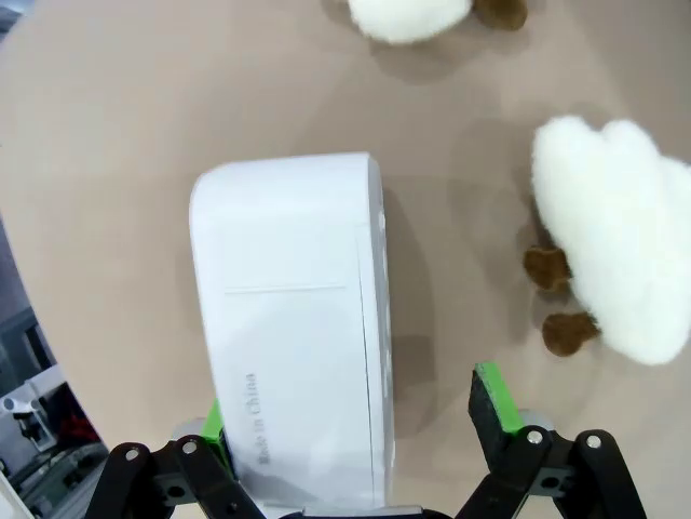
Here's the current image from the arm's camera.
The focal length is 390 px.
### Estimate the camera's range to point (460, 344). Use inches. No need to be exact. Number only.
6

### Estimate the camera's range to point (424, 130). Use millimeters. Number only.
149

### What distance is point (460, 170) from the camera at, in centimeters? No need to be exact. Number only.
15

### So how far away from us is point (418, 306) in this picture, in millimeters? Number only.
161

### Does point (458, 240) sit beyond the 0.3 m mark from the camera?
No

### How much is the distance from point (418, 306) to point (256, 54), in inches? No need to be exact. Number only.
5

